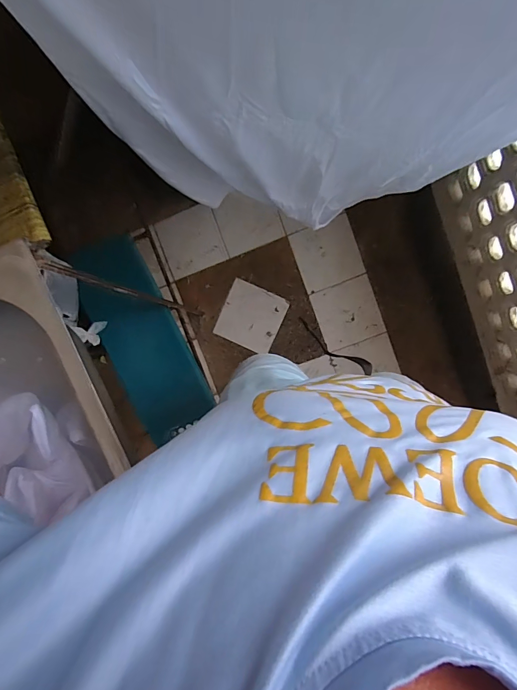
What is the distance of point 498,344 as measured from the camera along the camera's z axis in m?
1.03

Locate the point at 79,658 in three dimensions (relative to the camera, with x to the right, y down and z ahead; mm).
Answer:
(-64, 113, 125)

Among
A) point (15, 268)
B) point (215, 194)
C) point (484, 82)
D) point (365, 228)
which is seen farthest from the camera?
point (365, 228)

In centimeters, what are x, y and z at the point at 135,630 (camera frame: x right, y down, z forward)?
(-4.6, 10.8, 13.2)

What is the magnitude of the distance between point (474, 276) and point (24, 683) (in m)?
1.19

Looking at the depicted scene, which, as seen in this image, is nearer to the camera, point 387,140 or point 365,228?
point 387,140

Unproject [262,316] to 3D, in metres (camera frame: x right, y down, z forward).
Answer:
(0.018, -0.083, 1.291)

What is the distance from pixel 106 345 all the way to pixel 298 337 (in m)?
0.59

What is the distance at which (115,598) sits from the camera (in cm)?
14.2

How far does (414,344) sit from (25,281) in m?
1.06

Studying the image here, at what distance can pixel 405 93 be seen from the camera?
1.323ft

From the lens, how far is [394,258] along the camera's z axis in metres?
1.21

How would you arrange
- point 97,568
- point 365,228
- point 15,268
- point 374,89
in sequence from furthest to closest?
point 365,228 > point 15,268 > point 374,89 > point 97,568

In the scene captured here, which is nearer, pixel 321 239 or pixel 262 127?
pixel 262 127

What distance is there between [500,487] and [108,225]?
1475mm

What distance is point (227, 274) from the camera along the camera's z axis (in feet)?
4.26

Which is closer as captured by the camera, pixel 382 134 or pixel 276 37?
pixel 276 37

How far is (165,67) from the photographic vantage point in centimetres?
41.2

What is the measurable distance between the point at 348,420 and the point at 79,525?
0.15 meters

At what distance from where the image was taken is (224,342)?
51.35 inches

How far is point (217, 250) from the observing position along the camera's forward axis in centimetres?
129.0

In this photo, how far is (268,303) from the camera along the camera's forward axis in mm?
1286

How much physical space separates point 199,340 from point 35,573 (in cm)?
116.9
